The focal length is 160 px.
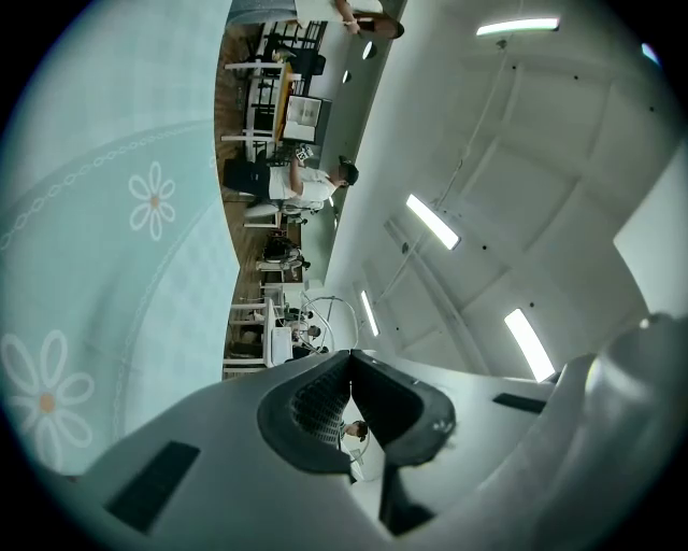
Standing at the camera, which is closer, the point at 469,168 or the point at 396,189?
the point at 469,168

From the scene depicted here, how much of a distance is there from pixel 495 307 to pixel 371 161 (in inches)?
139.01

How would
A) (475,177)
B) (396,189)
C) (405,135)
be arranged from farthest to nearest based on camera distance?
(396,189) → (405,135) → (475,177)

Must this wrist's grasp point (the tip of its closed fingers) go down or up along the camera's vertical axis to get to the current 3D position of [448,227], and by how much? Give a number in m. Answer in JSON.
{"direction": "up", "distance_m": 0.613}

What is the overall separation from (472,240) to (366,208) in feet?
8.08

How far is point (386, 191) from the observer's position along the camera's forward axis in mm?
3581

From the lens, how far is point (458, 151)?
229.7 centimetres

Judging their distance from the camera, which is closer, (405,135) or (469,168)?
(469,168)

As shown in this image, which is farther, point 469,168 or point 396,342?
point 396,342

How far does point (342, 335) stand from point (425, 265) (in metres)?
3.08

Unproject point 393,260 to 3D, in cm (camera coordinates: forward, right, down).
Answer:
(402.2, 121.3, -29.4)

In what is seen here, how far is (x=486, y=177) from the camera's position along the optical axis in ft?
6.33

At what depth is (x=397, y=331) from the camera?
12.807ft

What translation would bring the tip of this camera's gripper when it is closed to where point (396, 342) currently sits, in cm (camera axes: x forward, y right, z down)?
(379.2, 128.0, 176.1)

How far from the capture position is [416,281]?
339.5 cm

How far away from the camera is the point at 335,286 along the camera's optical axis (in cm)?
540.1

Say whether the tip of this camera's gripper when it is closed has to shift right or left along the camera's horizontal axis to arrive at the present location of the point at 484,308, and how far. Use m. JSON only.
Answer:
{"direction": "right", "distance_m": 2.170}

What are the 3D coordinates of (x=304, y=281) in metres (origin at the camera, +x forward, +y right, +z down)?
(5.032, -1.308, 0.281)

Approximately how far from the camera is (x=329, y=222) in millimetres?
5588

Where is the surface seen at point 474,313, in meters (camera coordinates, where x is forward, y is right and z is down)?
(2.231, 2.116, 0.680)

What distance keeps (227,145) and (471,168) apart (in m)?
3.91

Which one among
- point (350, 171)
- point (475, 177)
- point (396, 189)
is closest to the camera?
point (350, 171)

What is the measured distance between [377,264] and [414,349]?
248.1 cm

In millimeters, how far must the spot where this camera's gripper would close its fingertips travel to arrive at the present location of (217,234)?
689

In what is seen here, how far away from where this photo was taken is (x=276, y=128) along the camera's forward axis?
1.47 m

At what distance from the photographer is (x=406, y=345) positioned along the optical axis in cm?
356.4

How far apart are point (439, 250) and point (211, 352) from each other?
11.304 feet
